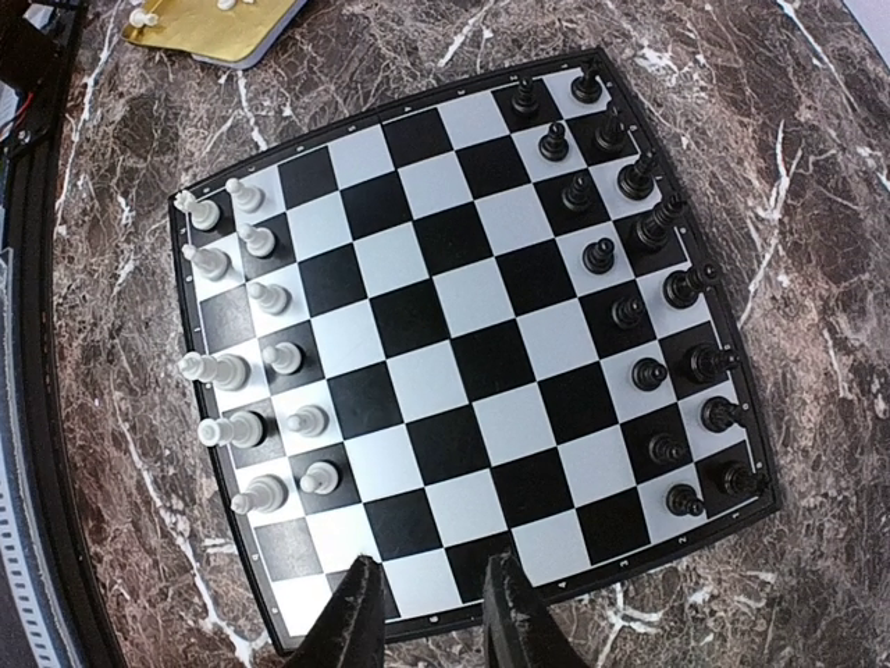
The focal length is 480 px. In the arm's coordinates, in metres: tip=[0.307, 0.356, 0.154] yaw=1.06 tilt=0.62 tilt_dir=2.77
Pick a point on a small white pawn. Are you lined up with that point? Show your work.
Small white pawn: at (248, 198)
Going straight down, the gripper lands at: (461, 489)
Error right in the image ≈ -0.113 m
Error up in the image ≈ 0.151 m
Image right, in the arm's axes = (cos(yaw), sin(yaw)) = (cos(1.06), sin(1.06)) = (0.489, 0.872)
Image up, in the arm's axes = (-sin(yaw), cos(yaw)) = (-0.872, 0.489)
Move = error right × image right + error up × image up = -0.113 × (0.489, 0.872) + 0.151 × (-0.872, 0.489) = (-0.187, -0.025) m
New position = tip + move = (0.307, 0.356) + (-0.187, -0.025) = (0.120, 0.331) m
Length of the move = √((-0.187)² + (-0.025)²) = 0.189 m
Lined up (within 0.02 m)? 0.189 ≥ 0.02, so no
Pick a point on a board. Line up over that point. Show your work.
Board: at (467, 365)
Going straight down, the gripper lands at: (461, 489)
Error right in the image ≈ 0.003 m
Error up in the image ≈ 0.059 m
Image right, in the arm's axes = (cos(yaw), sin(yaw)) = (cos(1.06), sin(1.06)) = (0.489, 0.872)
Image up, in the arm's axes = (-sin(yaw), cos(yaw)) = (-0.872, 0.489)
Move = error right × image right + error up × image up = 0.003 × (0.489, 0.872) + 0.059 × (-0.872, 0.489) = (-0.050, 0.031) m
New position = tip + move = (0.307, 0.356) + (-0.050, 0.031) = (0.257, 0.387) m
Length of the move = √((-0.050)² + 0.031²) = 0.059 m
Lined up before the move (within 0.02 m)? 0.059 ≥ 0.02, so no
